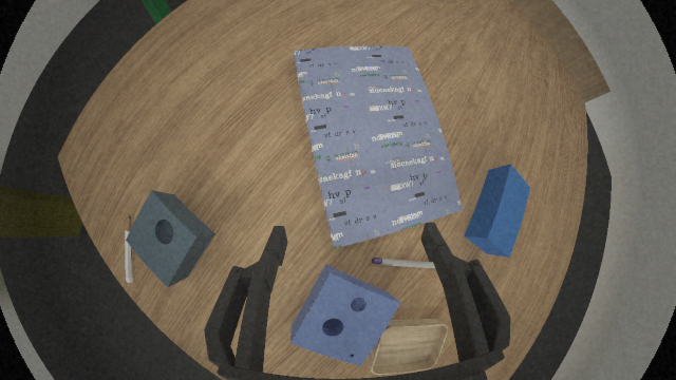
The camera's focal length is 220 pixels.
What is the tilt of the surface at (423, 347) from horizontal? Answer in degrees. 0 deg
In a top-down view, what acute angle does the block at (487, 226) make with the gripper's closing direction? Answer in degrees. 57 deg
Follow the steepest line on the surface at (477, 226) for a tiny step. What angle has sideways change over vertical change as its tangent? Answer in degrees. 0 deg
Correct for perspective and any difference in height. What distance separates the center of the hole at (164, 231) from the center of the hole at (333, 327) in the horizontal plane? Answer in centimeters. 18.8 cm
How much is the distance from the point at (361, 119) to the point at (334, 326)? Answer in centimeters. 22.9 cm
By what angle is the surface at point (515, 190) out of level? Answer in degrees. 0 deg
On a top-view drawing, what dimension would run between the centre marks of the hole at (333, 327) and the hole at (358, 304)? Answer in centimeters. 3.5 cm
